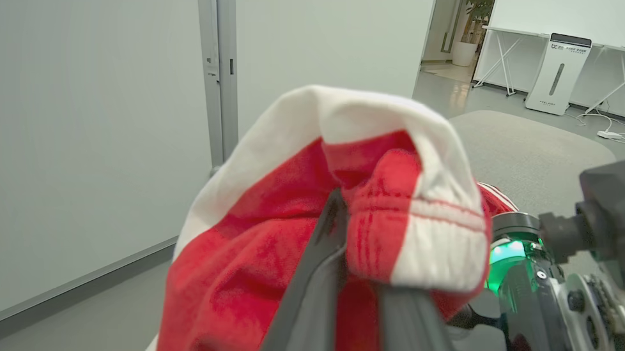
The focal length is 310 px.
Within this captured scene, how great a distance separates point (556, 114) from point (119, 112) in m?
3.186

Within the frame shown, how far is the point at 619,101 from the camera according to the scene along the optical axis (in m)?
2.507

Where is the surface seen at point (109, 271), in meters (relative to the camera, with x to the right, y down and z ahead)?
(-0.446, 0.213, 0.726)

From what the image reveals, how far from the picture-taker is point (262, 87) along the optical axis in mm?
831

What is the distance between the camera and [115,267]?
0.731 m

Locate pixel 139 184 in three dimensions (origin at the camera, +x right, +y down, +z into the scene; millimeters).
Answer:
(-367, 20, 706)

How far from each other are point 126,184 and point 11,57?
11.14 inches

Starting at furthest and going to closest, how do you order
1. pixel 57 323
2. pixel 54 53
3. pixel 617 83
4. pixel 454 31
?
pixel 454 31 → pixel 617 83 → pixel 57 323 → pixel 54 53

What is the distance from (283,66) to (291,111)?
2.658 feet

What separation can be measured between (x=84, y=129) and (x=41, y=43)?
0.149 metres

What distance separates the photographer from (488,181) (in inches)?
23.09

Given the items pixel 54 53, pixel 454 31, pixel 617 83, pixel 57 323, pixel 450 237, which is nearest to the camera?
pixel 450 237

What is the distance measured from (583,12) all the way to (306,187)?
3.685m

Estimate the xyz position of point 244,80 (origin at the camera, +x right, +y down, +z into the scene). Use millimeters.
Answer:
(-163, -232, 787)

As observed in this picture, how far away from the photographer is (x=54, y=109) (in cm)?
55.4

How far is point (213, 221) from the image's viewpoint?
12.3 cm

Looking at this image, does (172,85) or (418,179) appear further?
(172,85)

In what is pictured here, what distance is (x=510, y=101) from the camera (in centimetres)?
287.2

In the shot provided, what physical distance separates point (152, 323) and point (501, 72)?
369.3 cm

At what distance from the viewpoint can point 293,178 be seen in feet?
0.320

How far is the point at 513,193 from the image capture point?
550 millimetres

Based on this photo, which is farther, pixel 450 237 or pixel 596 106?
pixel 596 106

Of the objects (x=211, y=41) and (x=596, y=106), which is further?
(x=596, y=106)
